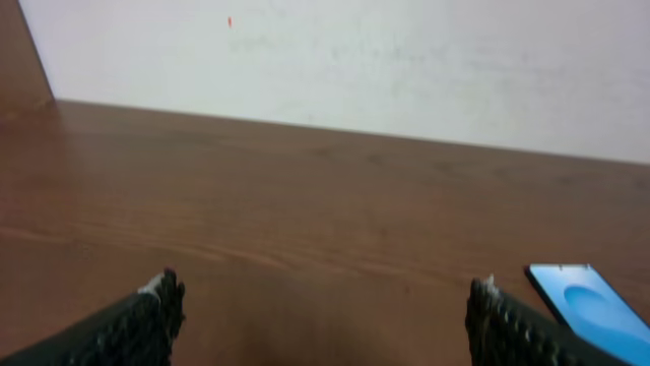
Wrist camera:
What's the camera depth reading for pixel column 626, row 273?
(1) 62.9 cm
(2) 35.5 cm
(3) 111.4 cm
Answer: 2
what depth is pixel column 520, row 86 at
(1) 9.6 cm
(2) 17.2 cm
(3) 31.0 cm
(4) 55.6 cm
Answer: 4
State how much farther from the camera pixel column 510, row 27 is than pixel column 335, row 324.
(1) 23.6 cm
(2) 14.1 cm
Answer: 1
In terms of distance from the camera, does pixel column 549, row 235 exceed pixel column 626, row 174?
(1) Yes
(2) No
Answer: 2
